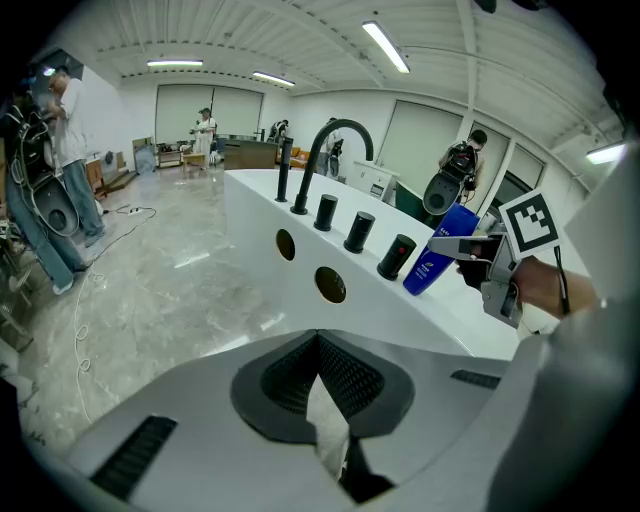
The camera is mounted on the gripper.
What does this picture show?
It shows a wide-angle view over a gripper of a white bathtub with black fittings, a hand-held device near a blue item, and several people in a large room.
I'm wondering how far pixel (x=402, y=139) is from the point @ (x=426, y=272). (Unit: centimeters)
400.9 centimetres
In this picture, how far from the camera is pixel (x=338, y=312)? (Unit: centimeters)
41.2 centimetres
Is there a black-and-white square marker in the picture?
Yes, on the right side.
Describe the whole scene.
A large, bright room with a shiny stone-like floor and ceiling lights is seen through a fisheye lens, with a gripper in the foreground. A white tub with a curved black spout and black knobs stands in the middle, and a blue item is by a second gripper on the right. Several people stand around the room, some wearing equipment, and a cable runs along the floor on the left.
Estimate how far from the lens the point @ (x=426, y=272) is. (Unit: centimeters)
23.6 centimetres
